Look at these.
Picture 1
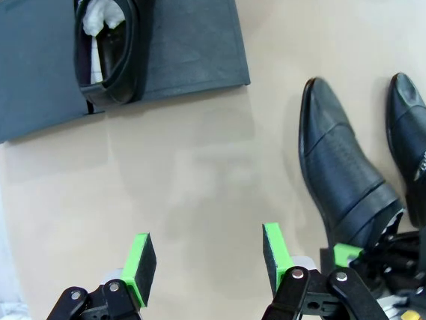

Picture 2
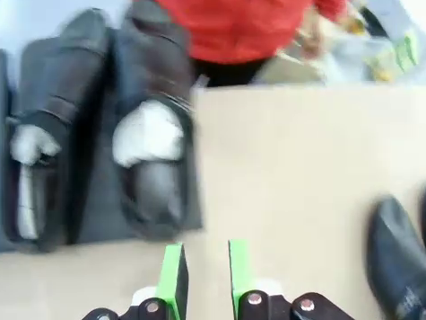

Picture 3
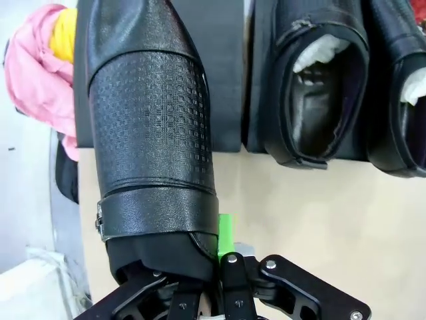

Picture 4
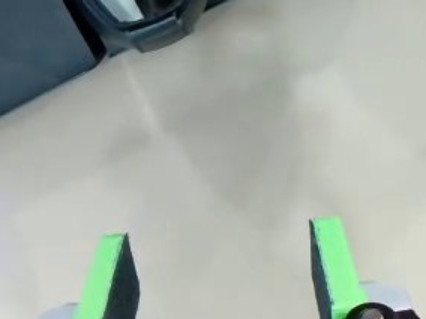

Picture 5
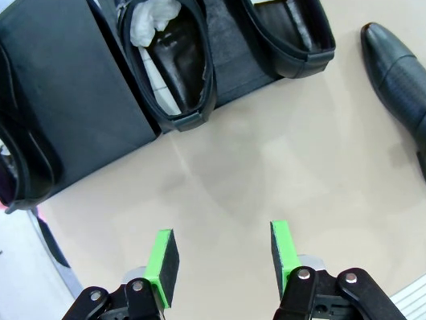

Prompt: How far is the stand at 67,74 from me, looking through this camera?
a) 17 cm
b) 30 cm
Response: b) 30 cm

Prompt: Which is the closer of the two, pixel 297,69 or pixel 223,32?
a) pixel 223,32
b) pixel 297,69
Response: b) pixel 297,69

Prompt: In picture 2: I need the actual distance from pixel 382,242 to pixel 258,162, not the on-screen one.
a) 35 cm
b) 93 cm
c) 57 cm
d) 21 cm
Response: d) 21 cm

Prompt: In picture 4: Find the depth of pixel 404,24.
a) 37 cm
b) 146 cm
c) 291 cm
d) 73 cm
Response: a) 37 cm

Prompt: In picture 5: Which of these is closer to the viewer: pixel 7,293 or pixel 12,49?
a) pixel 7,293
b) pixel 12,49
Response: b) pixel 12,49

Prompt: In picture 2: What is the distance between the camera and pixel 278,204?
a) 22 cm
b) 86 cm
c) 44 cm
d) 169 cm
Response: c) 44 cm

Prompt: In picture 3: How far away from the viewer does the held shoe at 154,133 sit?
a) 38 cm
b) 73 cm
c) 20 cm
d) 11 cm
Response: d) 11 cm

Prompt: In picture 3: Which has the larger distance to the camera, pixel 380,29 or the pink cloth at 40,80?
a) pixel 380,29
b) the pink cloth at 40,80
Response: b) the pink cloth at 40,80

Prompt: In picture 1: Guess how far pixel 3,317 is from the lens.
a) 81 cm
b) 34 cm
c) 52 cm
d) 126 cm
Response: d) 126 cm

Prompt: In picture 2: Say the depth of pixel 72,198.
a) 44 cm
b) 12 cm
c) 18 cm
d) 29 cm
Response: d) 29 cm

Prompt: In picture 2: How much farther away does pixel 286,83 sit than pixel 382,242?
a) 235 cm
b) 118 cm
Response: b) 118 cm

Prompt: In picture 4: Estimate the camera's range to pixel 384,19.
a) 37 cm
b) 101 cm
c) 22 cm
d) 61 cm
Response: a) 37 cm

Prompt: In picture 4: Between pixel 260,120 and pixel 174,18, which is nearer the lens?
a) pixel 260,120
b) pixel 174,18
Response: b) pixel 174,18

